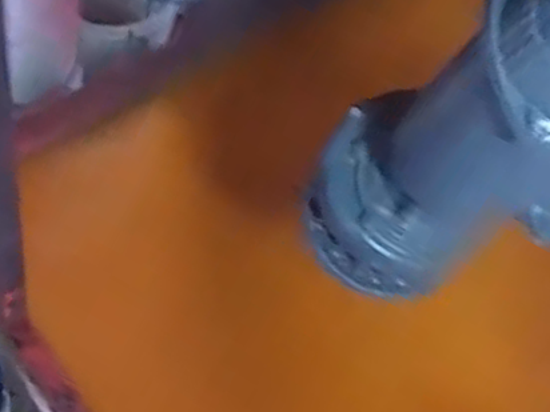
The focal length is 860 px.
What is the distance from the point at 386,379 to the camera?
52.31 inches

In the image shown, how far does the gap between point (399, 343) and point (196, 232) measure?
13.66 inches

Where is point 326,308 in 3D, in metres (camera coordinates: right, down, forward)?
(0.072, 0.156, 1.339)

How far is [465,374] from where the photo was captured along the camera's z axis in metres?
1.29

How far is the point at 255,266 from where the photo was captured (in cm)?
135.5

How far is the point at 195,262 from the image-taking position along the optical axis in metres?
1.38

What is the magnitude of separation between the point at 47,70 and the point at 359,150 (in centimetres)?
81.0

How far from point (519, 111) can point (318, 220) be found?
27.7 centimetres

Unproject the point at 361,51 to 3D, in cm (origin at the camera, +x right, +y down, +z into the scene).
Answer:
(11.4, -21.8, 128.5)

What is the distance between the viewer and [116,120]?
1.40 metres

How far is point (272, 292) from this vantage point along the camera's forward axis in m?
1.35

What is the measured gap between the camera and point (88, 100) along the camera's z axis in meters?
1.40

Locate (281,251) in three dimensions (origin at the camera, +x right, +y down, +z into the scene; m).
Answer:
(0.005, 0.070, 1.341)

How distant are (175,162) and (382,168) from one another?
0.67 m

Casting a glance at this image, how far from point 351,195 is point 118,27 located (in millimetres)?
1024

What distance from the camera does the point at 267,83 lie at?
52.72 inches

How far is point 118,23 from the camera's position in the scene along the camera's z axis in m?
1.68
